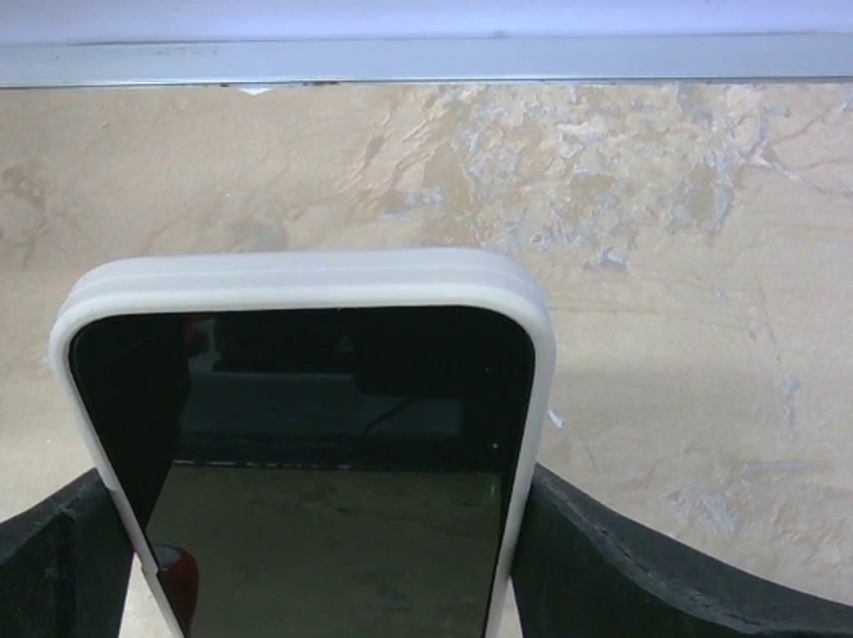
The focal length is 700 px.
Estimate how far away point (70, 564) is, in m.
0.103
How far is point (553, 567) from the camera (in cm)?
11.3
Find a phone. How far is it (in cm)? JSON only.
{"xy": [308, 390], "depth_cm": 10.4}
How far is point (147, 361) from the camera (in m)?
0.101
